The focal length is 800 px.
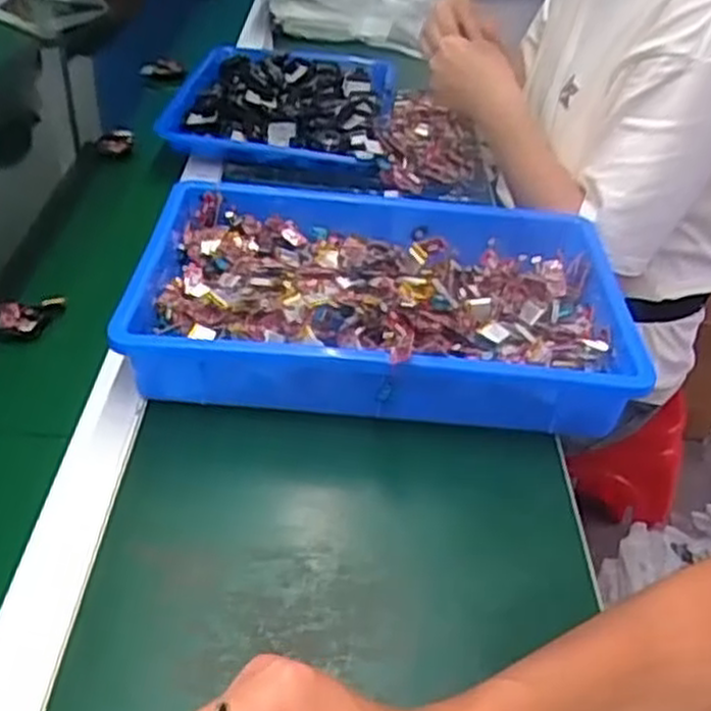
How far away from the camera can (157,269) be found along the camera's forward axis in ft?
2.197

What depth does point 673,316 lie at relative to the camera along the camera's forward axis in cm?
92.8

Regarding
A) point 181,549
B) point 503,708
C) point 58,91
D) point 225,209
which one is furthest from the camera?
point 58,91

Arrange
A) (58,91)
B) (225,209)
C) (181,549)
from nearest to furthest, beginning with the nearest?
(181,549) → (225,209) → (58,91)

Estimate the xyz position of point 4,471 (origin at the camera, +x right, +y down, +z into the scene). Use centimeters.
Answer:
(-22.9, 7.6, 51.6)

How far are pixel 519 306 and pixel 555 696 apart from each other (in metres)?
0.353

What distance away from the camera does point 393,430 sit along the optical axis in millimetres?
579

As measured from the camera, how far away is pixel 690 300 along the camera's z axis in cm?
92.7

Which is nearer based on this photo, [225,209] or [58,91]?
[225,209]

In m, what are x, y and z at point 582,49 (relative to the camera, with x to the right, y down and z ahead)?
(0.243, -0.326, 0.883)

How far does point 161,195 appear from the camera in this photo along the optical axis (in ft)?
2.926

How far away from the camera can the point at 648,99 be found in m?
0.757

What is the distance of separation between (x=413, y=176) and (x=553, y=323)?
302 mm

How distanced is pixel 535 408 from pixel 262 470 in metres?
0.194

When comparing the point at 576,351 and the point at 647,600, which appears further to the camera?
the point at 576,351

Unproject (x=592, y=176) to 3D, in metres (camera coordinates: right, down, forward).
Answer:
(0.234, -0.176, 0.809)

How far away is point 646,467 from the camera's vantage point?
1.087 metres

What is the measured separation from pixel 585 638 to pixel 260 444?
26.2 cm

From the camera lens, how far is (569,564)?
49.0 cm

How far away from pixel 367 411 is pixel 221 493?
0.398 feet

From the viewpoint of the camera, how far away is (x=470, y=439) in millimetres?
581

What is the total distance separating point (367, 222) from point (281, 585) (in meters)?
0.379

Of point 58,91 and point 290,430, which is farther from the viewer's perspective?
point 58,91
